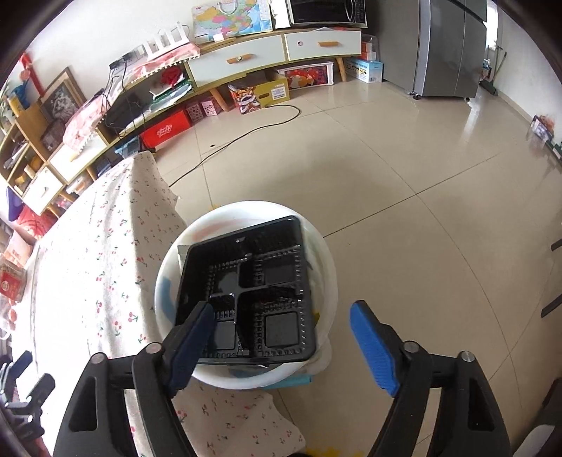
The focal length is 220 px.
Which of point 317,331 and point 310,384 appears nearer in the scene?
point 317,331

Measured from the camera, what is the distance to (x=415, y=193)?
0.57 m

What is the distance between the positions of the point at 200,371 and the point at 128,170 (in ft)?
1.26

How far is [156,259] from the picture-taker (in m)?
0.26

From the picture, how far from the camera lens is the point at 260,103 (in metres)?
0.91

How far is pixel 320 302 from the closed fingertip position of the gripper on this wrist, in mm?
51

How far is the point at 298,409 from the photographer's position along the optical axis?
37.1cm

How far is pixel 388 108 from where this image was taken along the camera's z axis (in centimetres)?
83.0

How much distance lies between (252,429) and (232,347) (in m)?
0.15

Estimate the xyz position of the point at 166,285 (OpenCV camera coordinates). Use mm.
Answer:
(-128, 42, 213)

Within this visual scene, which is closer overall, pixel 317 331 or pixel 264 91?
pixel 317 331

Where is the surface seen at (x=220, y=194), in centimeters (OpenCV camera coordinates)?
(-20.5, -17.5, 68.1)

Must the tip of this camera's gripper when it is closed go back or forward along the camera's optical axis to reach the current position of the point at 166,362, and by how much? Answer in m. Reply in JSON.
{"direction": "back", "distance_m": 0.068}

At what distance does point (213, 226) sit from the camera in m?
0.24

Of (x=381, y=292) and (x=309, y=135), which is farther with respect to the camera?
(x=309, y=135)

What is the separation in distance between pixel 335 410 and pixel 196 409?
34.7 cm

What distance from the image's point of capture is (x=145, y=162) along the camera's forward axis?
0.38 m

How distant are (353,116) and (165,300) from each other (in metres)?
0.99

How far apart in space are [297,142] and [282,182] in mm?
218

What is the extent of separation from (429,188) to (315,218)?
1.351 feet

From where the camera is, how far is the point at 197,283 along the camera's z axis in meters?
0.19

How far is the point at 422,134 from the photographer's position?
71.3 centimetres

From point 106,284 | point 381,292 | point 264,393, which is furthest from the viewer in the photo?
point 381,292

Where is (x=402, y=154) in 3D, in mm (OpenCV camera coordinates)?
(446, -344, 660)

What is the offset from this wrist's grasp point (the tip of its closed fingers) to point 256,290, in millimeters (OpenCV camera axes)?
(-20, -4, 32)

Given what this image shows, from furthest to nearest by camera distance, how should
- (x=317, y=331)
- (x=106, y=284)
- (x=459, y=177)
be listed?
(x=459, y=177), (x=106, y=284), (x=317, y=331)

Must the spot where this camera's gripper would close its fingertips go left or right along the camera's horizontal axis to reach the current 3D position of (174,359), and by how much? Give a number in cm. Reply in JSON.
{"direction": "left", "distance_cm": 4.0}
